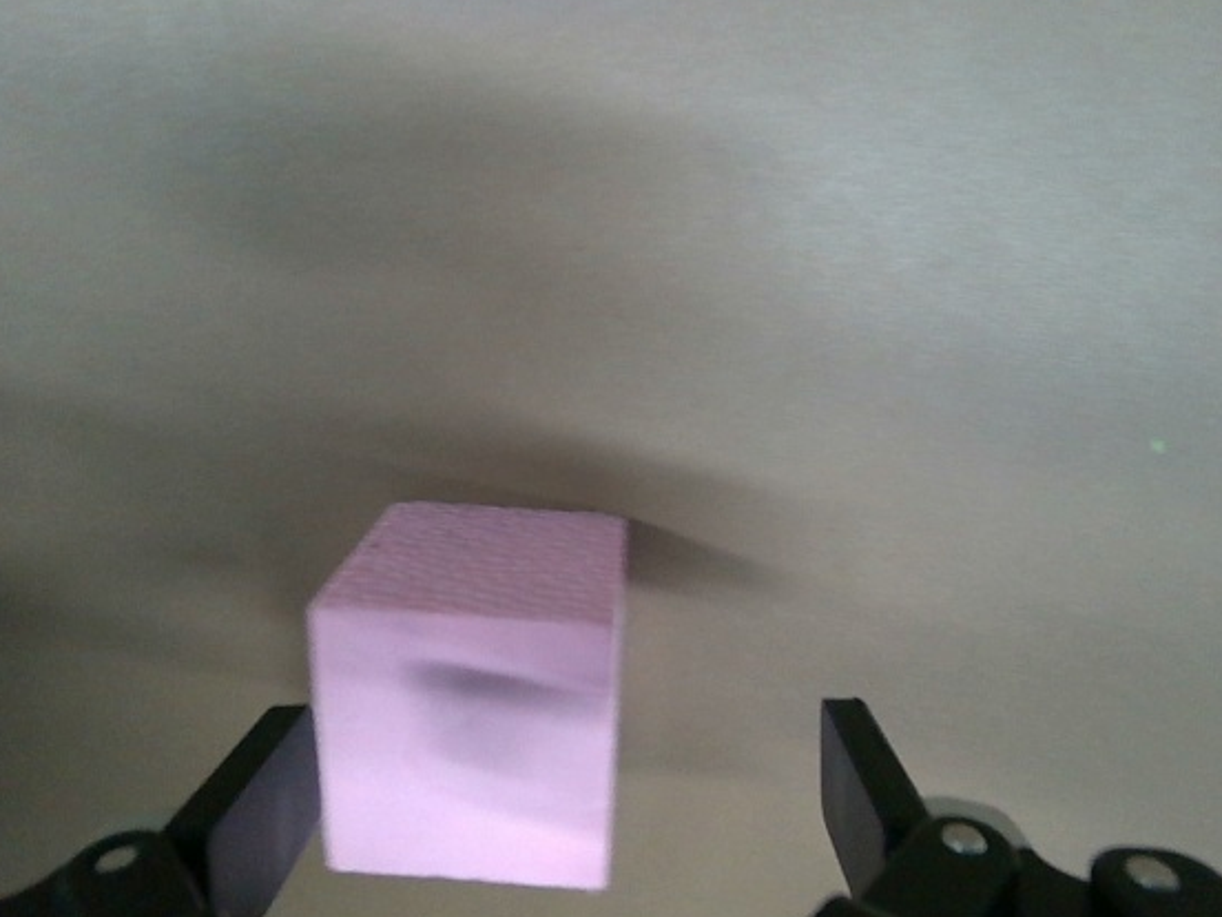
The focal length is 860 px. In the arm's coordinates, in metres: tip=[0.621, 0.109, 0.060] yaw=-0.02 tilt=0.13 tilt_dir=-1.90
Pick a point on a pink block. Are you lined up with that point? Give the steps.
Pink block: at (468, 627)
Where the gripper would land: (572, 700)
Offset right in the image ≈ -0.019 m
Offset up in the image ≈ 0.016 m
Image right, in the arm's axes = (cos(yaw), sin(yaw)) = (cos(-0.02), sin(-0.02)) = (1.000, -0.020)
Image up, in the arm's axes = (-sin(yaw), cos(yaw)) = (0.020, 1.000)
Move = offset right · image right + offset up · image up = -0.019 · (1.000, -0.020) + 0.016 · (0.020, 1.000) = (-0.019, 0.016) m
Target = tip + move = (0.621, 0.109) + (-0.019, 0.016) = (0.602, 0.125) m
Length of the move = √((-0.019)² + 0.016²) = 0.025 m
Lined up (within 0.02 m)? 0.025 ≥ 0.02, so no
